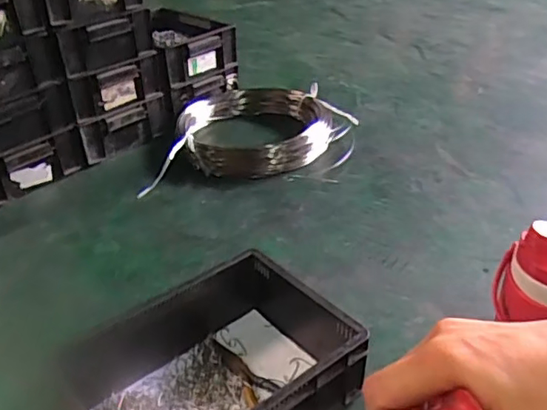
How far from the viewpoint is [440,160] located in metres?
1.289

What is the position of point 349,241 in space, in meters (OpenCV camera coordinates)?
(0.142, 0.068, 1.049)

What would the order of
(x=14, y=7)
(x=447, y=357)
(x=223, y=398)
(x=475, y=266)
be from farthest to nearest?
1. (x=14, y=7)
2. (x=475, y=266)
3. (x=223, y=398)
4. (x=447, y=357)

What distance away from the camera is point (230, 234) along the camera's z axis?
1.109 meters

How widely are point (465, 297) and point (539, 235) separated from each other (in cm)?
26.1

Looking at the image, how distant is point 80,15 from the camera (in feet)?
3.915

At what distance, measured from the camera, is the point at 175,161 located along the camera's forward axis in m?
1.272

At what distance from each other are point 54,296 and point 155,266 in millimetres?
178

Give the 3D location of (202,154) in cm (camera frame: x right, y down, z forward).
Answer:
(-16.3, -11.7, 128.7)

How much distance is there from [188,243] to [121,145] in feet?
1.687

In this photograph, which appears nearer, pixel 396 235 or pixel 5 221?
pixel 396 235

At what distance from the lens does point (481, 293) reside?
3.009 ft

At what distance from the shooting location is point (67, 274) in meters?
1.004

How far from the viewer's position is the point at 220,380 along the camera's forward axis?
2.595ft

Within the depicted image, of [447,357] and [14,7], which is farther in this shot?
[14,7]

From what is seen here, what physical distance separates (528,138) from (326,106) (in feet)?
1.600

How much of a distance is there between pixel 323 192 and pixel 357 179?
97 mm

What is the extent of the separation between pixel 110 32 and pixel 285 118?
0.495m

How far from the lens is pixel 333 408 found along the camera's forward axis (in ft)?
2.398

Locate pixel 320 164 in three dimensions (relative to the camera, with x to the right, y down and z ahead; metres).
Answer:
(0.107, -0.093, 1.289)

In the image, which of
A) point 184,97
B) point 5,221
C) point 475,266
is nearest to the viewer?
point 475,266

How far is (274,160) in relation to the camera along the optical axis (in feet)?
4.196
